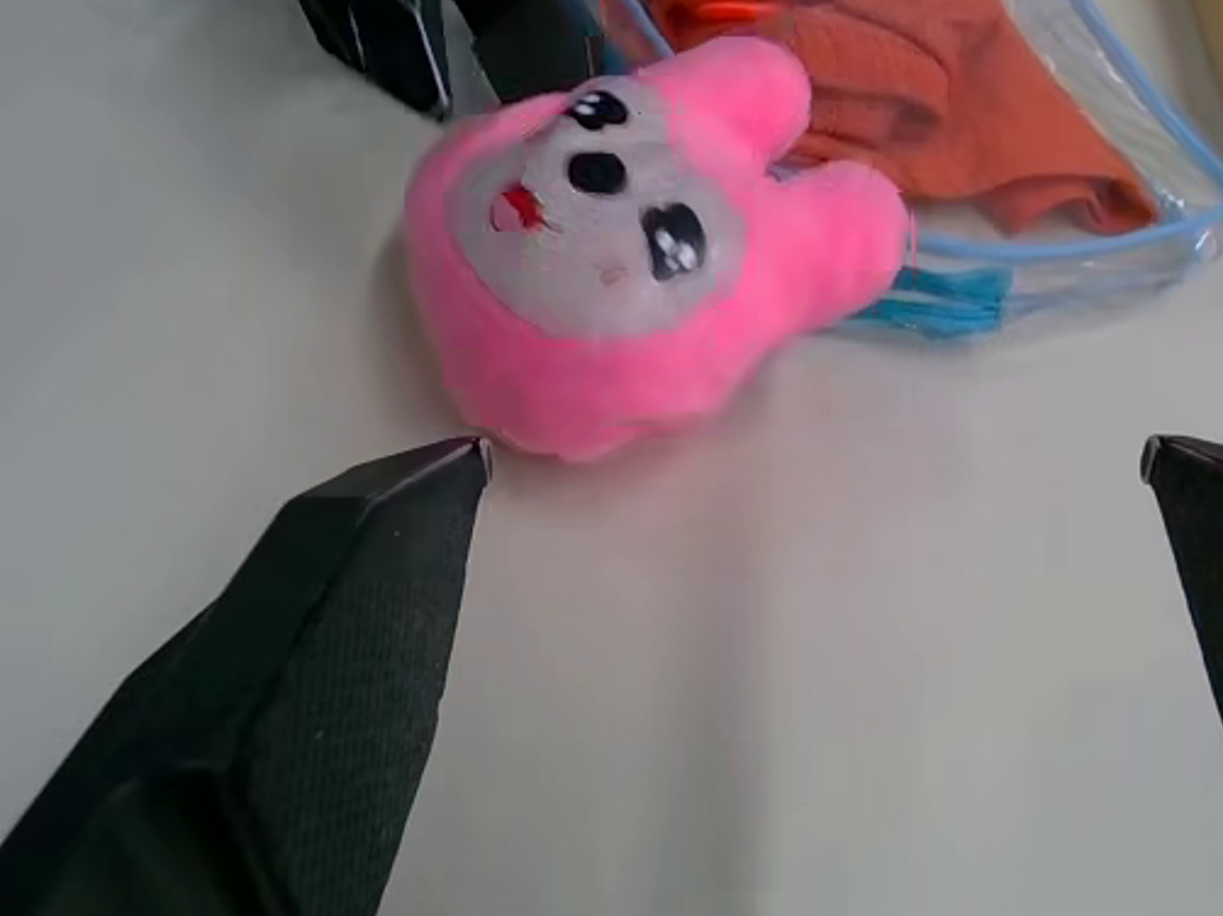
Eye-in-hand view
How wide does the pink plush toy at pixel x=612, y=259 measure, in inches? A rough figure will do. 4 in, roughly.
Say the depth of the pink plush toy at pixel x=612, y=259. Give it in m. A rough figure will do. It's 0.17 m away.
